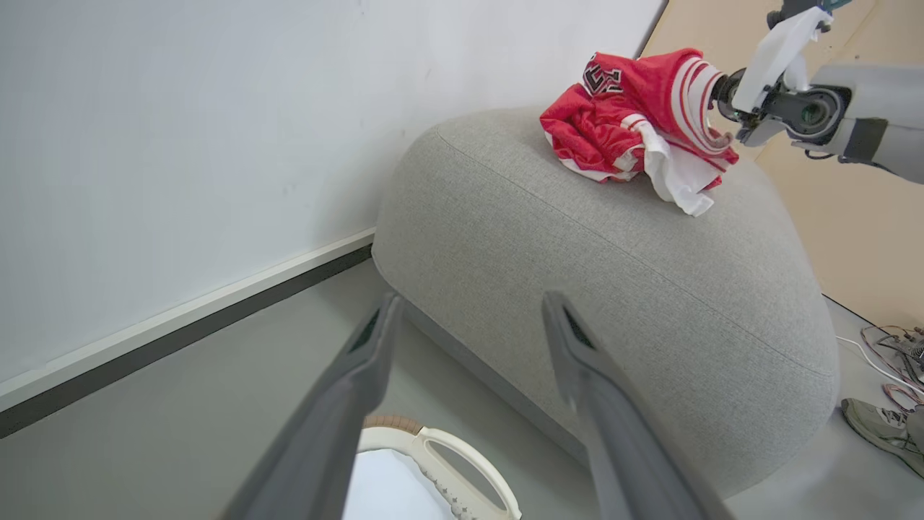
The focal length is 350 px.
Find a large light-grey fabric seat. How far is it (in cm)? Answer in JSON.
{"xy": [613, 274], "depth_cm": 35.0}
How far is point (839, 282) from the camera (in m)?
1.233
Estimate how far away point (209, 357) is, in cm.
46.6
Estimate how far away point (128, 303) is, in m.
0.376
